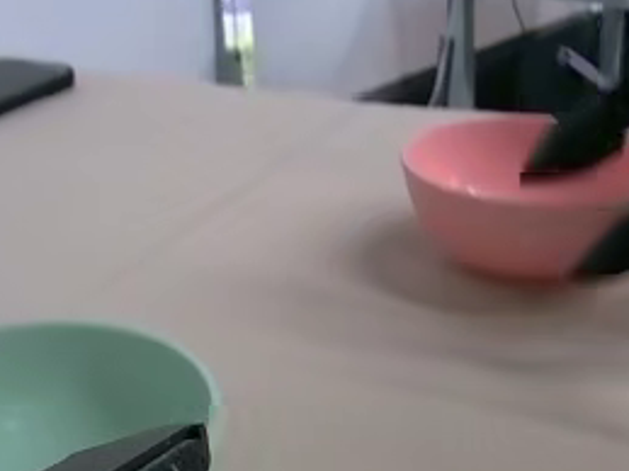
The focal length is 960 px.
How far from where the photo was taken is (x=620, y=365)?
38.4cm

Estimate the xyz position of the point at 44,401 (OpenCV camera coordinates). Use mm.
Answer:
(-94, 59, 346)

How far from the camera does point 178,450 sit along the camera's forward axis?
9.4 cm

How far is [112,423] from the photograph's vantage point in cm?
33.6

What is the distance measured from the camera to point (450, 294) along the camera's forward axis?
453mm

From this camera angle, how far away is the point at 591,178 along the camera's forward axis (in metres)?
0.479

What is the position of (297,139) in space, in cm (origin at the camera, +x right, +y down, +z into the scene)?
(-1.0, -6.6, 69.9)

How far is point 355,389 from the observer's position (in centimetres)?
38.4

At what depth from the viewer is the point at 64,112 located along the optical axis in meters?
0.785

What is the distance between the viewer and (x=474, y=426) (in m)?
0.353

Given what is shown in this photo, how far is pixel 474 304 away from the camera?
440 mm

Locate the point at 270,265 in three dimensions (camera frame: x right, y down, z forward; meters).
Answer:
(-0.021, 0.017, 0.502)
